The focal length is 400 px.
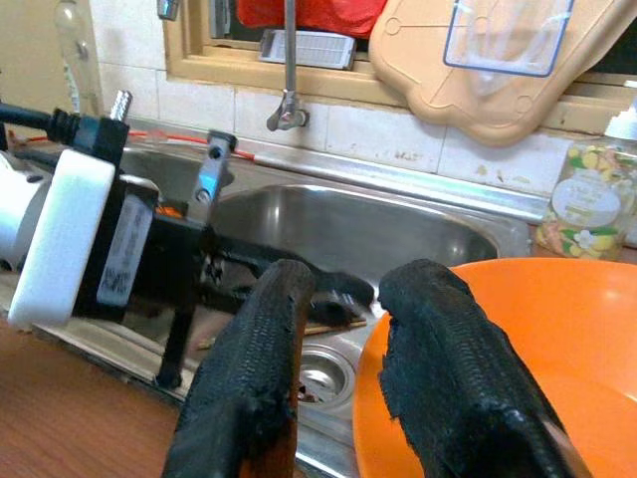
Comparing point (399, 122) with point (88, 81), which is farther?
point (88, 81)

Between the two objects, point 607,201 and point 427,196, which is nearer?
point 607,201

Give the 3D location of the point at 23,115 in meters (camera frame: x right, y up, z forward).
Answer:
(-0.103, 0.042, 0.139)

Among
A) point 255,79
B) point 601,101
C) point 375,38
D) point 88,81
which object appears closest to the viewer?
point 601,101

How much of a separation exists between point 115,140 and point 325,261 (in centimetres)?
48.2

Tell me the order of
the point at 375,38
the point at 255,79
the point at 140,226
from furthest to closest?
the point at 255,79, the point at 375,38, the point at 140,226

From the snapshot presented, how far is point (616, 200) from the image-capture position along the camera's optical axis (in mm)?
390

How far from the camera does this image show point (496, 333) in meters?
0.07

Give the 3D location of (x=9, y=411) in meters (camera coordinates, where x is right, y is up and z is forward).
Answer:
(-0.155, -0.088, 0.201)

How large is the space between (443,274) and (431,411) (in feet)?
0.10

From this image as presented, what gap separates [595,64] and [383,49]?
0.28 m

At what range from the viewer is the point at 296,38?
598mm

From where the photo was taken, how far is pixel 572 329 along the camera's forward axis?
0.809ft

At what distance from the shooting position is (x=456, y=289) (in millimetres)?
84

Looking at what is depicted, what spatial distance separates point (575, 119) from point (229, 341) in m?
0.57

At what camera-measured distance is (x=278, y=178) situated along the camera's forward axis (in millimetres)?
618

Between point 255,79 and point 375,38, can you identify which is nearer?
point 375,38

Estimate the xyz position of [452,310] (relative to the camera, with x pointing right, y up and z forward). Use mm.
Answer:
(25, -14, 73)

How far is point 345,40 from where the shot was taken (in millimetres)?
630

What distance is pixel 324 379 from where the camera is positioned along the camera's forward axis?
1.544ft

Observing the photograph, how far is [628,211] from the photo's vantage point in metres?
0.39

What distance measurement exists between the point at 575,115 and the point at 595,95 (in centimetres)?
3.8

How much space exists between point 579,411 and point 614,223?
260mm
